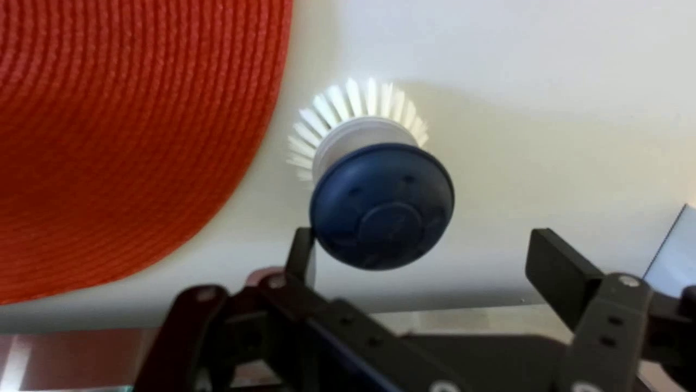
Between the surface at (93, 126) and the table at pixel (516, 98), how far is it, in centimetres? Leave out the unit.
21.3
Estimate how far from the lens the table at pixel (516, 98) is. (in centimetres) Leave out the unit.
21.2
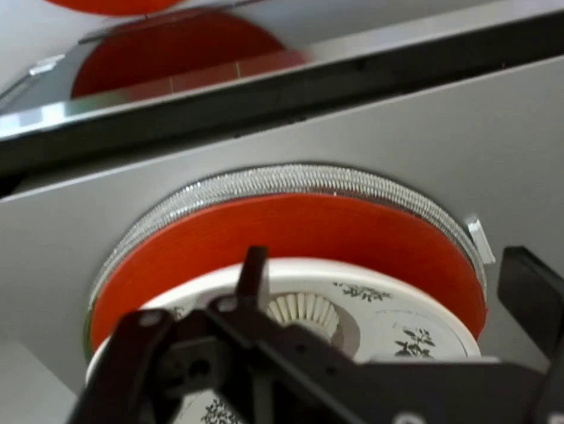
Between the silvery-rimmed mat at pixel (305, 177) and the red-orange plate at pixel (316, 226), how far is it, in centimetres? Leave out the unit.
4.2
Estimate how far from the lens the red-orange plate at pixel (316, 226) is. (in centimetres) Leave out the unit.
33.8
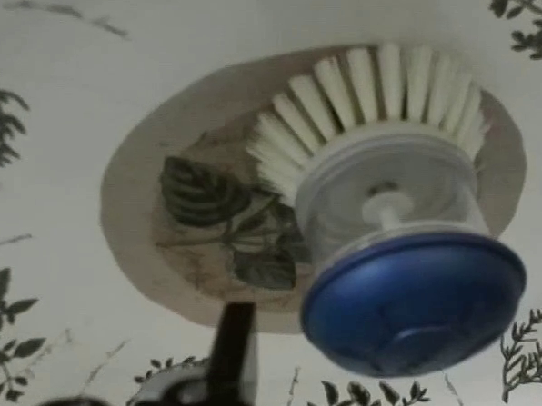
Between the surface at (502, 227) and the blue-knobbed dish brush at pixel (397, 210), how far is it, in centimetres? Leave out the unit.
9.8
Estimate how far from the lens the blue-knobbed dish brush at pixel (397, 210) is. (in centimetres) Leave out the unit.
17.7
